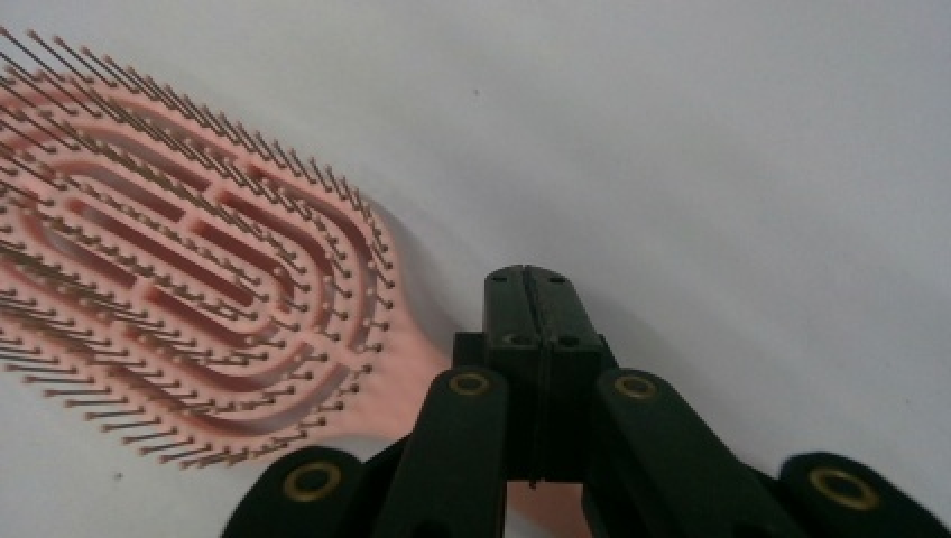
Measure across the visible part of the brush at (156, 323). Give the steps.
Actual span ≈ 8.5 cm
Edges: (104, 429), (253, 132)
Span in pixels = √((253 - 104)² + (429 - 132)²) = 332 px
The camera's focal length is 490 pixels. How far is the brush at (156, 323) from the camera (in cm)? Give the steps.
Depth = focal length × actual span / span in pixels = 490 × 8.5 / 332 = 12.5 cm
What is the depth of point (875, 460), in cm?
12.3
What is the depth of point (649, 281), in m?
0.131
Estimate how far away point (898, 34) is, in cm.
15.3
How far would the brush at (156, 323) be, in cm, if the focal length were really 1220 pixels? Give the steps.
Depth = focal length × actual span / span in pixels = 1220 × 8.5 / 332 = 31.2 cm
